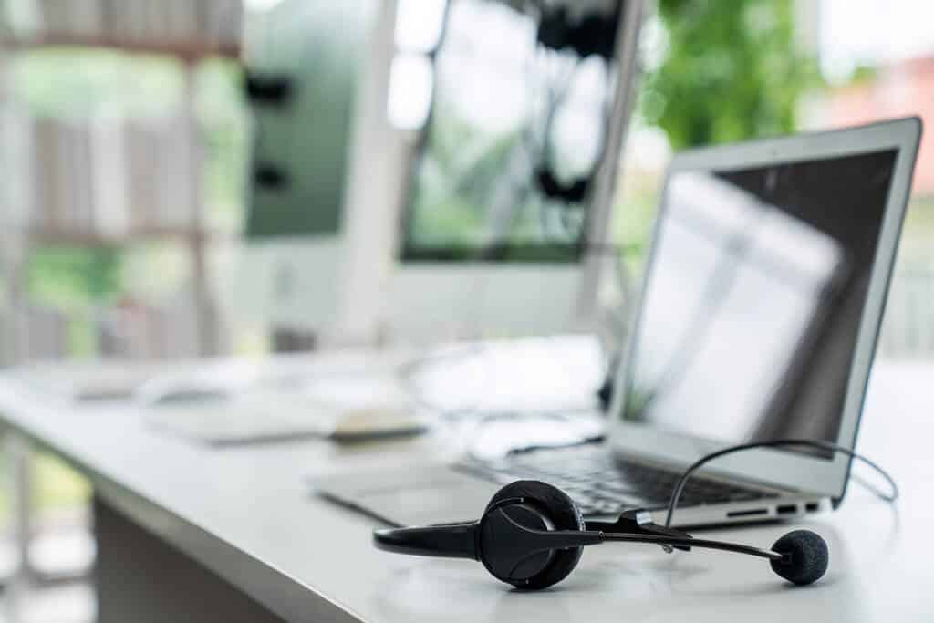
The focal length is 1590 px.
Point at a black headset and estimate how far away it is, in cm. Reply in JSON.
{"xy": [559, 540], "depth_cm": 79.8}
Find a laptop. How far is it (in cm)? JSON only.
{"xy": [724, 342], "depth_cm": 105.5}
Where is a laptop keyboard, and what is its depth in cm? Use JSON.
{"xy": [608, 480], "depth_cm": 101.0}
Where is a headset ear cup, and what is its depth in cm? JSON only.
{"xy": [557, 518], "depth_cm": 81.3}
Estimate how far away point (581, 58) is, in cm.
148.6
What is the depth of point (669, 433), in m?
1.09
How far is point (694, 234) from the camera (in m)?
1.13
